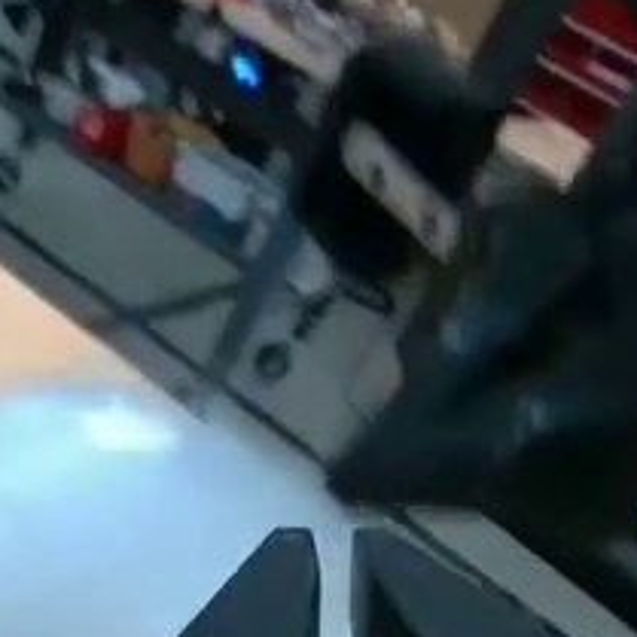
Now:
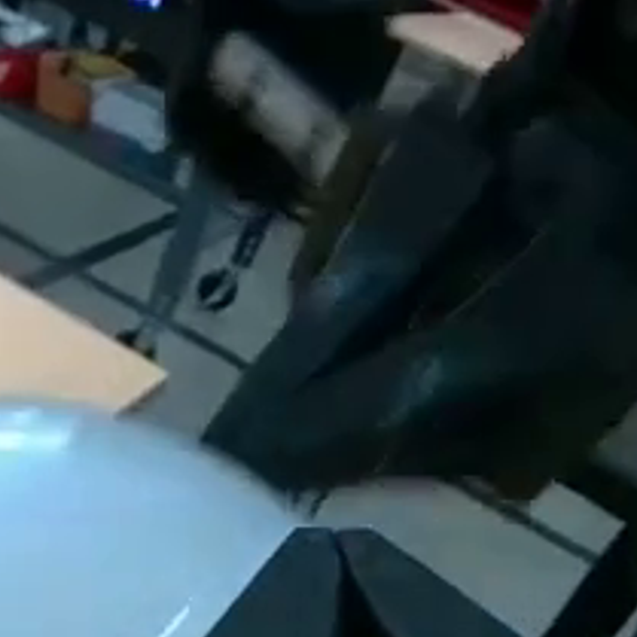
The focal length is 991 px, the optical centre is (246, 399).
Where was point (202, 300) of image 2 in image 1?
[259, 368]
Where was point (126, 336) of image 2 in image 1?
[179, 393]
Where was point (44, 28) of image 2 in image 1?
[141, 91]
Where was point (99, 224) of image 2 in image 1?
[167, 281]
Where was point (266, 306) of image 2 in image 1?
[320, 381]
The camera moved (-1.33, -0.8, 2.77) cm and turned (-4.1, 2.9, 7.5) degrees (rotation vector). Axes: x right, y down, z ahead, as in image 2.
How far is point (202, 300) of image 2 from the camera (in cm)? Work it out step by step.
Match in image 1: (259, 368)
Lens distortion: small
With the camera's turn undone = (259, 368) rotated by (4.1, -2.9, -7.5) degrees = (200, 299)
Disparity in x = 200 − 202 = -2 px, too small to triangulate
Estimated depth ≈ 268.6 cm
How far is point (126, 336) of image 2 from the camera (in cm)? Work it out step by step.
Match in image 1: (179, 393)
Lens distortion: small
With the camera's turn undone = (179, 393) rotated by (4.1, -2.9, -7.5) degrees = (123, 334)
Disparity in x = 123 − 126 = -3 px, too small to triangulate
Estimated depth ≈ 241.0 cm
